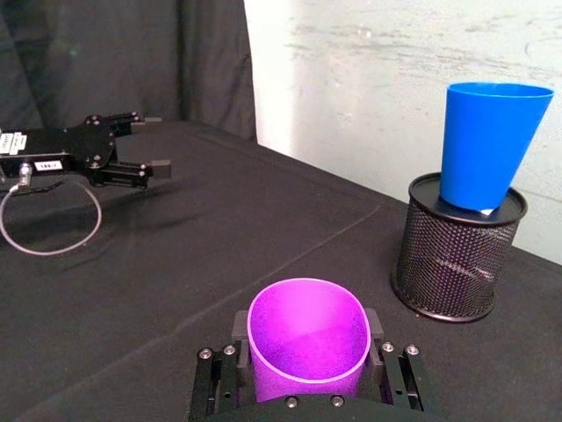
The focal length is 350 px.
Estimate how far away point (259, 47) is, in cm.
103.4
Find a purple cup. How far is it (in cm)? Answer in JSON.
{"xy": [309, 333], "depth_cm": 17.2}
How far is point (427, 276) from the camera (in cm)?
27.7
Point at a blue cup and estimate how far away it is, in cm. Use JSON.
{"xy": [493, 119], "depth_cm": 21.4}
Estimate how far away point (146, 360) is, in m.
0.258
